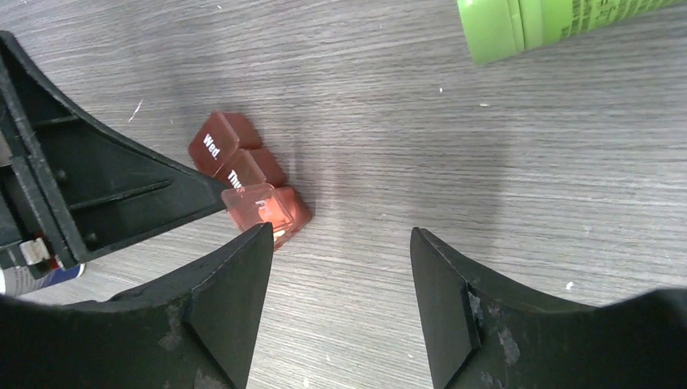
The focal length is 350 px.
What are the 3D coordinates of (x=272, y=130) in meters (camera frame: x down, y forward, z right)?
(-0.040, 0.218, -0.045)

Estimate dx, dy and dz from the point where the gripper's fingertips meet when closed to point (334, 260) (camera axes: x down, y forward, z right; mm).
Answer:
(22, 63, -4)

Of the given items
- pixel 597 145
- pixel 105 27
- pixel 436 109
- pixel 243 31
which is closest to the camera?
pixel 597 145

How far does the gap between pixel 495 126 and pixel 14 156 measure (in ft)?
0.678

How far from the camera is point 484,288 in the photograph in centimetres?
8.2

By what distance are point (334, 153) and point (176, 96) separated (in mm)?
135

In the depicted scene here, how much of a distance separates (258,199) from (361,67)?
9.1 cm

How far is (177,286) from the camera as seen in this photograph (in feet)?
0.274

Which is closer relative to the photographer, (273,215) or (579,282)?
(579,282)

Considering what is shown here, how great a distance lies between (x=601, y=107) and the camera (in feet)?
0.470

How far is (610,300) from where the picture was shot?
152 mm

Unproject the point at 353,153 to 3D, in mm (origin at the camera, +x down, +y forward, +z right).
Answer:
(-24, 196, 4)

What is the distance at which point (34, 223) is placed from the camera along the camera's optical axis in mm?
143

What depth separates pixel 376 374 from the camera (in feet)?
0.693

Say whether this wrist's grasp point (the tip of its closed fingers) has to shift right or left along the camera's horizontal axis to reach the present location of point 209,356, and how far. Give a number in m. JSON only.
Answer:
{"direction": "left", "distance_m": 0.030}

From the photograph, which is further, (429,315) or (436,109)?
(436,109)

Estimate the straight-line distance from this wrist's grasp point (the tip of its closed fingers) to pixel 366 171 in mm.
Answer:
56

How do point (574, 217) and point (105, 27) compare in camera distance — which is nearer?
point (574, 217)

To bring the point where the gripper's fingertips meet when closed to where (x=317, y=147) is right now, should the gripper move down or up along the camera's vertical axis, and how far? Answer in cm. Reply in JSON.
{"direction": "up", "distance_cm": 4.5}

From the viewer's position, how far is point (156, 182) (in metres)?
0.180

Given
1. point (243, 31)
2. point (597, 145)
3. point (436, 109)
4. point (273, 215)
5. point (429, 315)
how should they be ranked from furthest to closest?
point (243, 31) → point (273, 215) → point (436, 109) → point (597, 145) → point (429, 315)

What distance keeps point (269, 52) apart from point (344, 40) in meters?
0.051

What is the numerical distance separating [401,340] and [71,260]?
0.166 metres

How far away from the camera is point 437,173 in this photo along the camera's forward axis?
0.582 ft

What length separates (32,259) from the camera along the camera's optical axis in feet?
0.447

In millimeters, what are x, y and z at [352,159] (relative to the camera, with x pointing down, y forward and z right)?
(-20, 197, 4)

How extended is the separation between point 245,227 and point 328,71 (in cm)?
9.8
